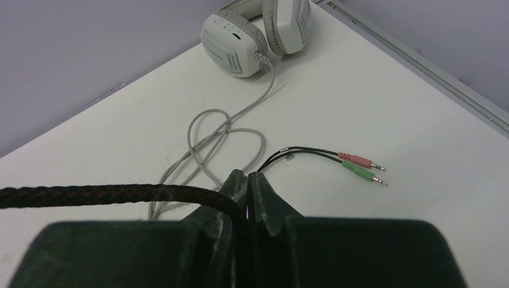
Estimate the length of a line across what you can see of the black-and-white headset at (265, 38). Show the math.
Actual span ≈ 15.6 cm
Edges: (201, 38), (307, 38)
Apparent span = 307 - 201 = 106 px
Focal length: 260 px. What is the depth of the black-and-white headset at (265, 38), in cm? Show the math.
Distance from the camera = focal length · actual span / apparent span = 260 · 15.6 / 106 = 38.3 cm
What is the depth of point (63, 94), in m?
0.513
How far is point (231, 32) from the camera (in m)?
0.351
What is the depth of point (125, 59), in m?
0.508
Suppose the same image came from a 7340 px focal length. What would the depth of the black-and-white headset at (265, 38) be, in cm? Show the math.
Distance from the camera = focal length · actual span / apparent span = 7340 · 15.6 / 106 = 1080.2 cm
